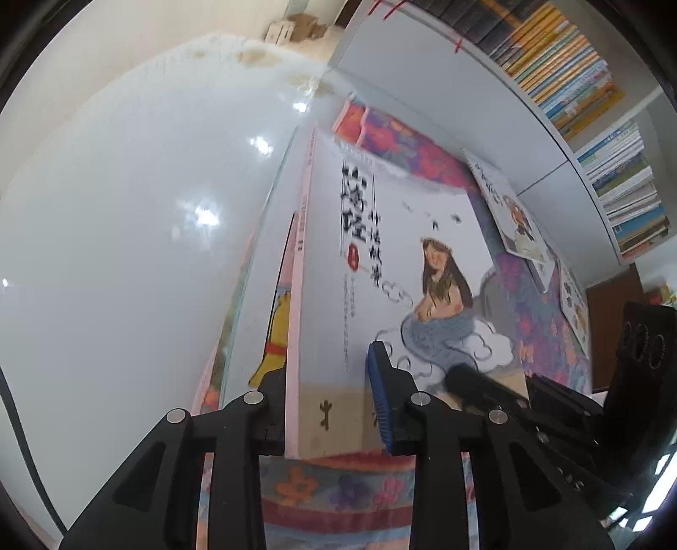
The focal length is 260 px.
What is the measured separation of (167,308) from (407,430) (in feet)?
0.496

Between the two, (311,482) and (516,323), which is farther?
(516,323)

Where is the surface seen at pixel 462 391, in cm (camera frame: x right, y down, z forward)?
(6.9, 6.0, 12.1)

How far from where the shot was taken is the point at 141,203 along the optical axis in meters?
0.156

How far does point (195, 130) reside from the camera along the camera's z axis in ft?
0.648

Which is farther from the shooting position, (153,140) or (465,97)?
(465,97)

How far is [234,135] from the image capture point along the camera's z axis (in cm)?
21.2

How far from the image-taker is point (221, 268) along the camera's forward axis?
0.541 feet

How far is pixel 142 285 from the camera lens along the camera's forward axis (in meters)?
0.139

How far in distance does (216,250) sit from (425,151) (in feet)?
1.010

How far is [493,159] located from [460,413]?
53.8 cm

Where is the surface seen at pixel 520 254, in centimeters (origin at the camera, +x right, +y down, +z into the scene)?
(27.2, -4.0, 31.1)

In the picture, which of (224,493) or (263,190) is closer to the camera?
(224,493)

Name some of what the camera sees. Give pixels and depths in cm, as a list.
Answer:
- glossy white panel (148,212): 15.6 cm

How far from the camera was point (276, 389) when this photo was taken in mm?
86

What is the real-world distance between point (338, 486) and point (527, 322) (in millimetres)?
326

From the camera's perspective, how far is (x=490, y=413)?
64 millimetres

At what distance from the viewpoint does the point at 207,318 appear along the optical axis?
0.150 meters
